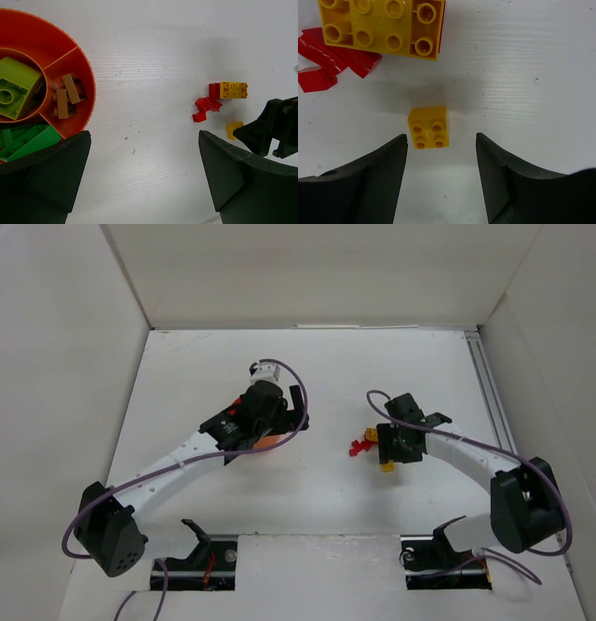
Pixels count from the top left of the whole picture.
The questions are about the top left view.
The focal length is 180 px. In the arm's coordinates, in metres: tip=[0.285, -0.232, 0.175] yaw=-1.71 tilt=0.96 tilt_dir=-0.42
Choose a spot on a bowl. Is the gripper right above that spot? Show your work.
Bowl: pixel (91, 84)
Going straight down, the gripper lands at: (109, 126)
Offset right in the image: about -0.035 m
Offset up in the image: about 0.052 m
Image right, in the arm's axes = (cos(yaw), sin(yaw)) = (cos(-1.71), sin(-1.71)) = (-0.139, -0.990)
Image up, in the arm's axes = (-sin(yaw), cos(yaw)) = (0.990, -0.139)
Move = offset right * image right + offset up * image up = -0.035 * (-0.139, -0.990) + 0.052 * (0.990, -0.139) = (0.056, 0.027) m
Target = tip + move = (0.285, -0.232) + (0.056, 0.027) = (0.341, -0.205) m
Distance to move = sqrt(0.056^2 + 0.027^2) = 0.062 m
Lined up (within 0.02 m)? 0.062 >= 0.02, so no
